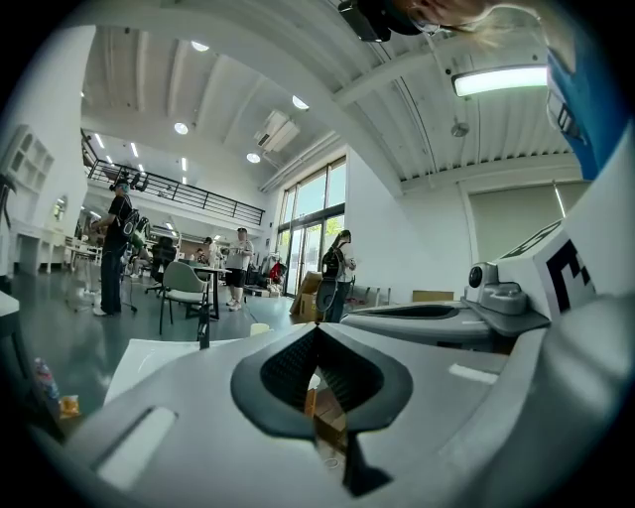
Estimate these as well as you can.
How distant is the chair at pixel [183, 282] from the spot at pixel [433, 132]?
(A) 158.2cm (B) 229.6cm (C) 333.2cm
(C) 333.2cm
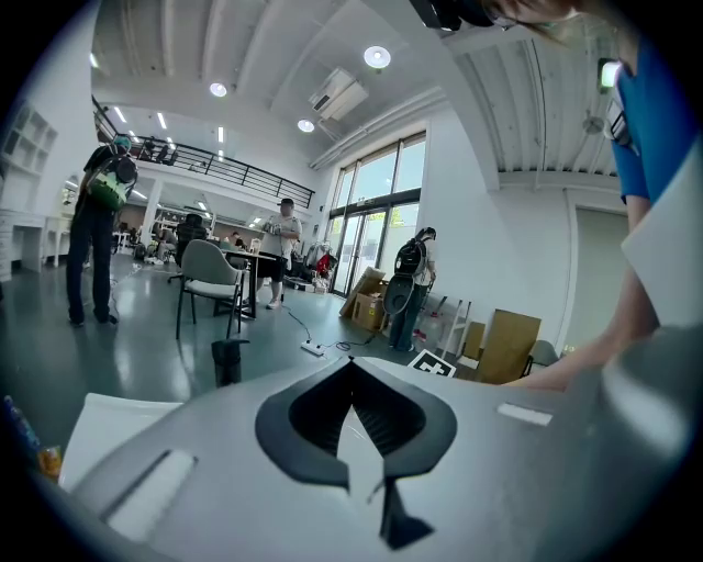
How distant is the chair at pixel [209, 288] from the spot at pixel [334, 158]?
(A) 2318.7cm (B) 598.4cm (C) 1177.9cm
(B) 598.4cm
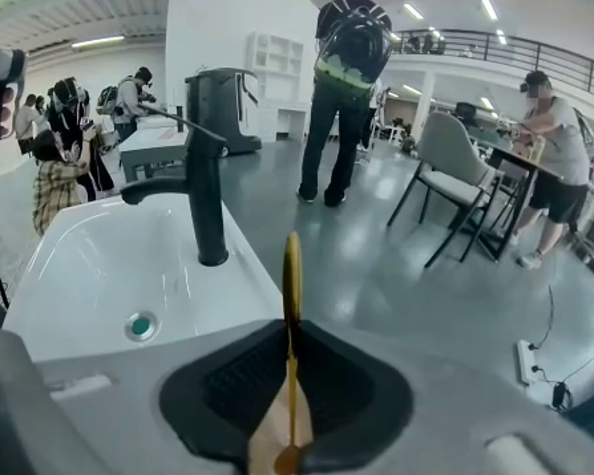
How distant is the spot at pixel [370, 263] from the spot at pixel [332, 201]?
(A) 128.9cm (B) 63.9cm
(B) 63.9cm
